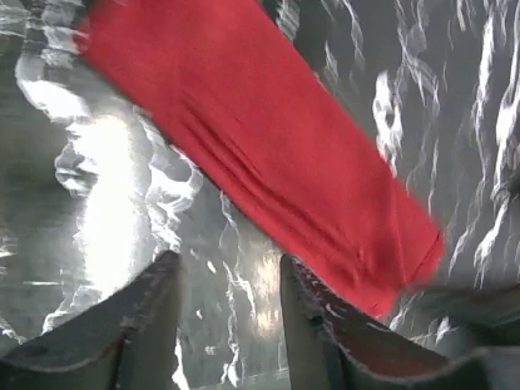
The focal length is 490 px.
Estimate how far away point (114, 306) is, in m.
0.097
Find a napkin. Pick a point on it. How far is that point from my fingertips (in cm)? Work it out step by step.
Where the fingertips would meet: pixel (233, 264), depth ≈ 14.9 cm
Napkin: pixel (251, 133), depth ≈ 27.4 cm
Forward = object depth - fingertip depth = 27.4 - 14.9 = 12.5 cm
Right of the fingertips ≈ 0.8 cm
Down from the fingertips ≈ -5.7 cm
Total distance = √(forward² + right² + down²) = √(12.5² + 0.8² + (-5.7)²) = 13.8 cm
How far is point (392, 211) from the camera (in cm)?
32.3
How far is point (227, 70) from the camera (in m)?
0.259
